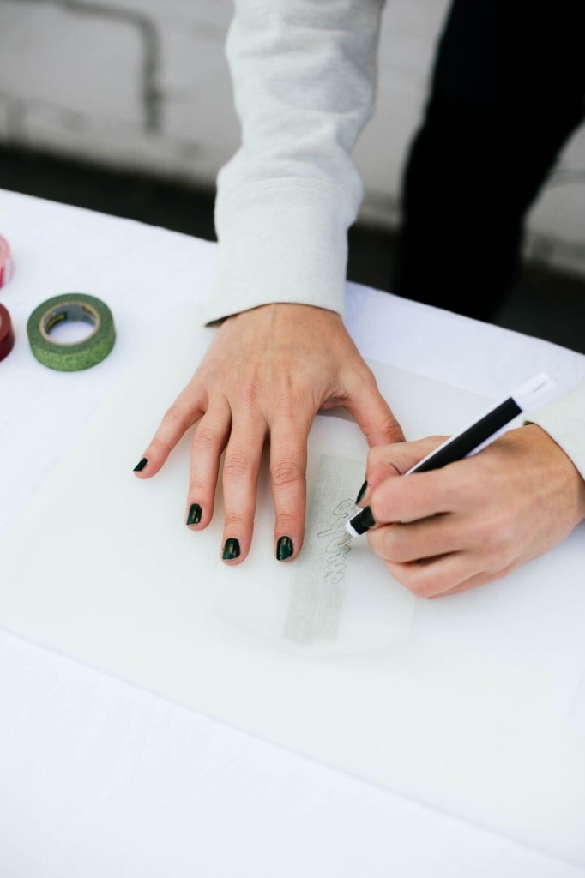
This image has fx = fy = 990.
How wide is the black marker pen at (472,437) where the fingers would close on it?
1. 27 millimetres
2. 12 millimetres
2.

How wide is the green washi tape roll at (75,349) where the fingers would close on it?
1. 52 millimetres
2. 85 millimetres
1.

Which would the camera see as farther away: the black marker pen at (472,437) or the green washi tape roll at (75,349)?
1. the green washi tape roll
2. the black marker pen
1.

